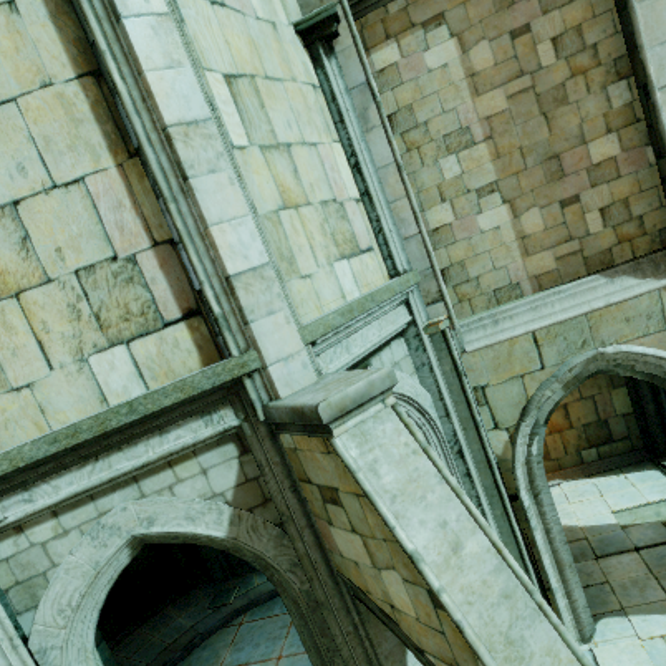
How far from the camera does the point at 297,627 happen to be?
5.84 metres

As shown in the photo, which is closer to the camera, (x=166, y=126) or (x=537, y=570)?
(x=166, y=126)

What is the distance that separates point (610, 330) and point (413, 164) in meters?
3.93

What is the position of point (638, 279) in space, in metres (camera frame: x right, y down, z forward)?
(4.53, -0.76, 8.02)

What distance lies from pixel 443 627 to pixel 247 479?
2.41 m

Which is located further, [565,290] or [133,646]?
[133,646]

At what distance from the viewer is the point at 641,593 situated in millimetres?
9510

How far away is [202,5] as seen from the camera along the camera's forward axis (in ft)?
20.5

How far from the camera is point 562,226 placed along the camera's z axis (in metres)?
8.41

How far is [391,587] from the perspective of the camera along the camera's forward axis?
4.71 m

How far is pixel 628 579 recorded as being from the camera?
32.8 feet

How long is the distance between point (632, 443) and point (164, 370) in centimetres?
1339

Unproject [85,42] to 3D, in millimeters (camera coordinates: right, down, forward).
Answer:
(-2303, -2670, 5167)

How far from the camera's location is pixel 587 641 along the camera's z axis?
8868 millimetres

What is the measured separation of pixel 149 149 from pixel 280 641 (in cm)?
1152

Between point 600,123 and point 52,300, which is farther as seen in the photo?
point 600,123

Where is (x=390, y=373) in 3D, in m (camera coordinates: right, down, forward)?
(0.52, 0.39, 4.81)

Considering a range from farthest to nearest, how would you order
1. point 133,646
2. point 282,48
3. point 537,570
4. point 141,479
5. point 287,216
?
point 133,646 → point 537,570 → point 282,48 → point 287,216 → point 141,479

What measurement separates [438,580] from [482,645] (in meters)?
0.56

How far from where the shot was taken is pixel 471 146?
8447 mm

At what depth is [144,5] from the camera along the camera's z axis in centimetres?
503

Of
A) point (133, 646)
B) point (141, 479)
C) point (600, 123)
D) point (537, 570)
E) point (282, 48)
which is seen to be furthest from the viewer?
point (133, 646)

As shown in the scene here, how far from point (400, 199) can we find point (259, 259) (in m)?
3.61
